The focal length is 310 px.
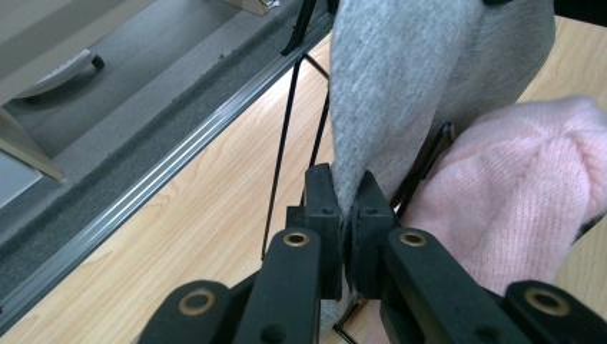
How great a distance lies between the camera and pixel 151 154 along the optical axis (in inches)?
46.42

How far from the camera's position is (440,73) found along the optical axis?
3.76 inches

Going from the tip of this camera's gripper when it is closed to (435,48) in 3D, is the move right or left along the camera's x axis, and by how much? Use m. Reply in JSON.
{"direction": "right", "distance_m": 0.029}

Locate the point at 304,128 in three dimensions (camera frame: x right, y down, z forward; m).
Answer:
(0.000, -0.053, 0.379)

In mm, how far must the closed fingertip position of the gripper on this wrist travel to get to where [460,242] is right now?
60

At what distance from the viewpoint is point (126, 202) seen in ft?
3.557

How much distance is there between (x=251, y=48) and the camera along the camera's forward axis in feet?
4.643

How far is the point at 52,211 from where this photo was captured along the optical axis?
3.654 feet

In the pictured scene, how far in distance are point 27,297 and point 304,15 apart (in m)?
1.388

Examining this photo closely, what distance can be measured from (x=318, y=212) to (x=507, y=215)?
74 mm

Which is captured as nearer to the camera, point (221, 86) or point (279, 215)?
point (279, 215)

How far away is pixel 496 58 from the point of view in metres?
0.146

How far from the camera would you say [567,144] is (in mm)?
106

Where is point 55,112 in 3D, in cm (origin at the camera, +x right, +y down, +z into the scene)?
(-112.2, -26.9, 138.8)

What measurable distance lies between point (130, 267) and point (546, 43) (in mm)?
383

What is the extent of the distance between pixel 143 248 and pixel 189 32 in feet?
4.916

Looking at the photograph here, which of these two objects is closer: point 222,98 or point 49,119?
point 222,98

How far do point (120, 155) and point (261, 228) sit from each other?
1109 millimetres

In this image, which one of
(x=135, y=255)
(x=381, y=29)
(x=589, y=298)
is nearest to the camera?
(x=381, y=29)

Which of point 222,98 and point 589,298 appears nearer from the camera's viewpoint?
point 589,298

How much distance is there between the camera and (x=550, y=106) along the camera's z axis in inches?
5.11

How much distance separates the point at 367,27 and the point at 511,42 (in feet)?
0.350

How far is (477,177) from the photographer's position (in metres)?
0.128

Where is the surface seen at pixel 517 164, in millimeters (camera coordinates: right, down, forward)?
(79, -3, 114)

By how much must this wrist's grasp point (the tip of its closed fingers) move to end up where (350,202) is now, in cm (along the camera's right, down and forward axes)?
(0.3, 0.1, -2.5)

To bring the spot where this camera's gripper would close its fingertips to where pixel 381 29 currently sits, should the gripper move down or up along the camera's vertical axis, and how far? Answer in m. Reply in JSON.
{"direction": "up", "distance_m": 0.043}

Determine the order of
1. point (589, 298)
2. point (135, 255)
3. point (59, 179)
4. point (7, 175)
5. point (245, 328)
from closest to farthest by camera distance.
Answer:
point (245, 328), point (589, 298), point (135, 255), point (7, 175), point (59, 179)
